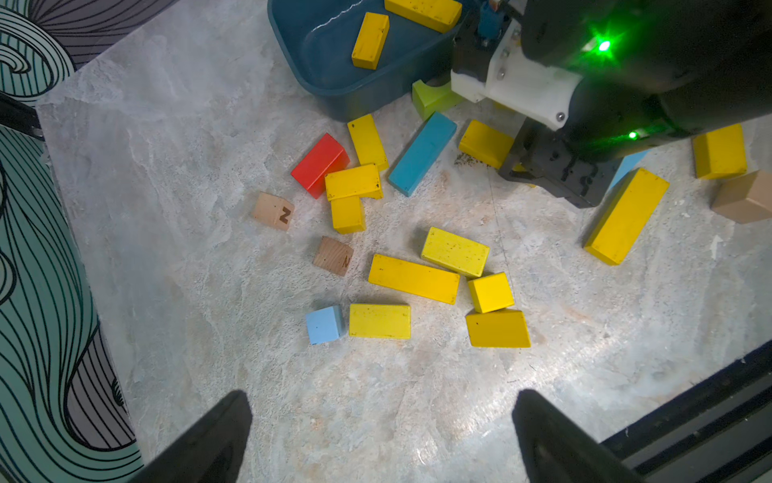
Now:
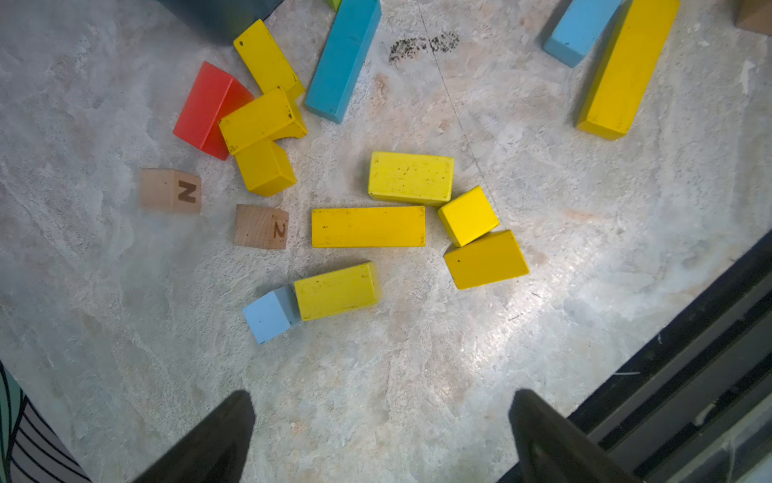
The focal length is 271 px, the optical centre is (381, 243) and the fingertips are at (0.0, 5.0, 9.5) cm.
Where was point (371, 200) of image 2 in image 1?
[419, 258]
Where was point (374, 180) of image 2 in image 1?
[428, 246]
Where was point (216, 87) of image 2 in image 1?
[330, 152]
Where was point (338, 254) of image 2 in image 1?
[383, 292]
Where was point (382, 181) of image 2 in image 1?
[433, 249]
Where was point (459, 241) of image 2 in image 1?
[481, 308]
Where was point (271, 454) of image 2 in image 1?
[288, 441]
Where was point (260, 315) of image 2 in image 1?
[318, 322]
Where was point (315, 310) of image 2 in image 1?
[361, 330]
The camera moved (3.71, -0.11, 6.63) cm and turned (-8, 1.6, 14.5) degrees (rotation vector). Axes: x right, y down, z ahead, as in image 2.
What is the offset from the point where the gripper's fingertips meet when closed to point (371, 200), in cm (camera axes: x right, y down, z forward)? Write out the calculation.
In image 1: (419, 258)
Lens distortion: small
With the camera's turn undone = (419, 258) rotated by (8, -1.6, -14.5) degrees = (409, 211)
Parallax in x = 409 - 371 = 38 px
Pixels from centre = 409 - 381 = 28 px
Depth = (focal length · move right - pixels from centre · move ahead) / parallax = (271 · 3.71 - 28 · 6.63) / 38 = (1005.41 - 185.64) / 38 = 819.77 / 38 = 21.6 cm
Right of the camera = (x - centre x) · depth / focal length = (371 - 381) · 21.6 / 271 = -0.8 cm
Down from the camera = (y - centre y) · depth / focal length = (200 - 243) · 21.6 / 271 = -3.4 cm
From the fingertips = (right, down, depth) - fingertips = (-0.8, -3.4, 21.6) - (0.0, 5.0, 9.5) = (-0.8, -8.4, 12.1) cm
Between the fingers? no
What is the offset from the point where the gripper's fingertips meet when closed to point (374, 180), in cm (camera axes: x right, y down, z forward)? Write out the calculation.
In image 1: (428, 246)
Lens distortion: small
With the camera's turn undone = (428, 246) rotated by (8, -1.6, -14.5) degrees = (415, 197)
Parallax in x = 415 - 374 = 41 px
Pixels from centre = 415 - 381 = 34 px
Depth = (focal length · move right - pixels from centre · move ahead) / parallax = (271 · 3.71 - 34 · 6.63) / 41 = (1005.41 - 225.42) / 41 = 779.99 / 41 = 19.0 cm
Right of the camera ≈ -0.5 cm
Down from the camera ≈ -4.2 cm
From the fingertips = (right, down, depth) - fingertips = (-0.5, -4.2, 19.0) - (0.0, 5.0, 9.5) = (-0.5, -9.2, 9.5) cm
Between the fingers? no
